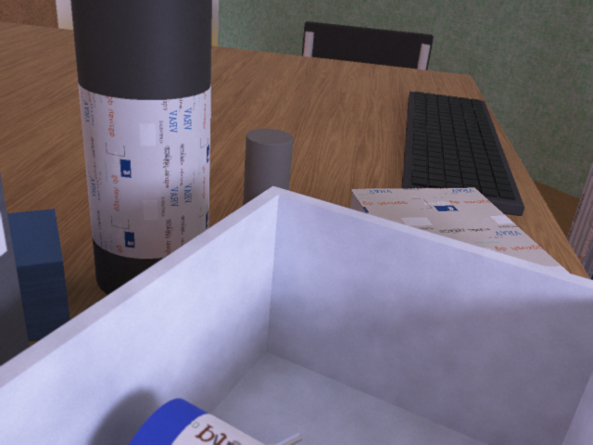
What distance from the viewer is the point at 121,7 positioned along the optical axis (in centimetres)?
33.4

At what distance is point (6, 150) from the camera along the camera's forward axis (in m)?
0.665

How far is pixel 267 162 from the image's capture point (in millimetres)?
523

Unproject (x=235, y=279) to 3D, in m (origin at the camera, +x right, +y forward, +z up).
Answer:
(-0.033, 0.318, -0.031)

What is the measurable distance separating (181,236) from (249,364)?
0.106 metres

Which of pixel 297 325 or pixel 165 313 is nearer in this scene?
pixel 165 313

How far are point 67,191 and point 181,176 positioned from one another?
9.65 inches

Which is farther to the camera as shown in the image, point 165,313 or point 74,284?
point 74,284

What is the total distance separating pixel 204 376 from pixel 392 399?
0.388 feet

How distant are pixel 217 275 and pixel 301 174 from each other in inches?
15.31

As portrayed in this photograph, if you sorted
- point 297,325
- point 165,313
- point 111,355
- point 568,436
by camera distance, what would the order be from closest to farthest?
point 111,355
point 165,313
point 568,436
point 297,325

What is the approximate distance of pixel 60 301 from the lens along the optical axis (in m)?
0.379

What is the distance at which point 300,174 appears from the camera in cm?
67.4

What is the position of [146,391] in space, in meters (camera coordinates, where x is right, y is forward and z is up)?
(-0.069, 0.268, -0.078)

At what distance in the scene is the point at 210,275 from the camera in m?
0.292

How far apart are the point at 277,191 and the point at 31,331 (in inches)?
7.48

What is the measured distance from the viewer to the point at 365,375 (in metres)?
0.358

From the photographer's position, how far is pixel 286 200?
0.336 m

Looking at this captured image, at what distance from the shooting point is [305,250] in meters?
0.343

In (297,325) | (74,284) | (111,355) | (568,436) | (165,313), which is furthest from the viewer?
(74,284)

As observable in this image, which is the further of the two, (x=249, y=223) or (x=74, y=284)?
(x=74, y=284)

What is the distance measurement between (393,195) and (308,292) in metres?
0.231

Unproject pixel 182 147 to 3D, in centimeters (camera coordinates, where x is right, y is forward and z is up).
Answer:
(-7.6, 38.6, 5.0)
